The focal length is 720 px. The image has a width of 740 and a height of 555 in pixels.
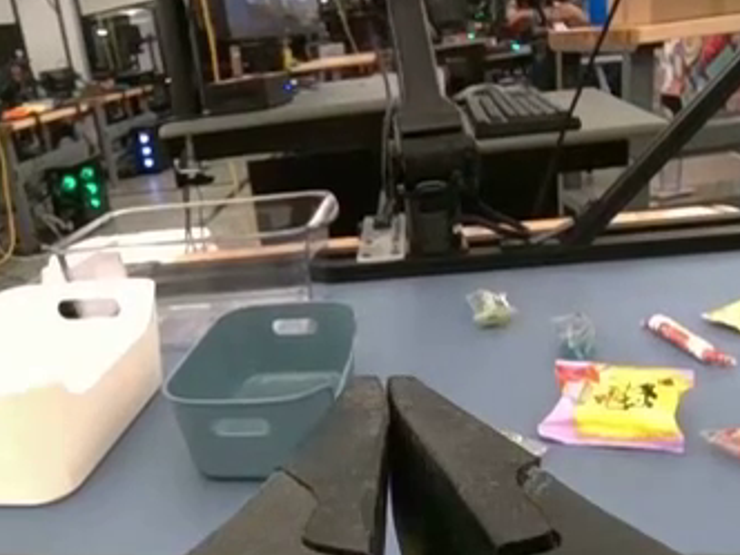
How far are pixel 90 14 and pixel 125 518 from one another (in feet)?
15.742

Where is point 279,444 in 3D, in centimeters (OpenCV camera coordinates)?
(-5.2, 9.6, 40.9)

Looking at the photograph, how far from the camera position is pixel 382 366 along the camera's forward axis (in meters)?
0.556

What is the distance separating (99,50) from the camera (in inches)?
179.76

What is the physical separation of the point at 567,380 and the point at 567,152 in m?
0.651

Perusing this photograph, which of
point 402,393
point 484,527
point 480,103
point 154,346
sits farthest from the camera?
point 480,103

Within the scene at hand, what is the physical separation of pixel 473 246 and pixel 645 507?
17.27 inches

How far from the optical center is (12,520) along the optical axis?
1.329ft

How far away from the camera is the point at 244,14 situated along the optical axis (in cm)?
110.4

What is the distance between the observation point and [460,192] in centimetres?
76.8

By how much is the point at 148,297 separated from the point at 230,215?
22.0 centimetres

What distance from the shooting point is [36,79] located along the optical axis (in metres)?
4.033

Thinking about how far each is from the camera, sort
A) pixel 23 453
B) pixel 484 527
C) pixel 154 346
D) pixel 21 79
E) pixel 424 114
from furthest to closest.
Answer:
pixel 21 79 → pixel 424 114 → pixel 154 346 → pixel 23 453 → pixel 484 527

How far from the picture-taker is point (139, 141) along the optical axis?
419.1 cm

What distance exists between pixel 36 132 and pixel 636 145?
12.098 ft

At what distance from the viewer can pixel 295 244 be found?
2.046ft

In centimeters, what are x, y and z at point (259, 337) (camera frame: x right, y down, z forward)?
(-8.4, 4.6, 54.2)

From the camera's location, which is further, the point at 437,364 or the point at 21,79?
the point at 21,79

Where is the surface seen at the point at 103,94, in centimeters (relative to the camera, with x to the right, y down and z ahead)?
(-153.4, -105.0, 407.4)

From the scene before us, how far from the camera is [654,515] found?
36.3 cm

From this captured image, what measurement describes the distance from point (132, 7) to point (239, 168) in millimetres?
3993

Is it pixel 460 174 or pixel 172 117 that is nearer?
pixel 460 174

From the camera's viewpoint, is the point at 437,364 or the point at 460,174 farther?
the point at 460,174
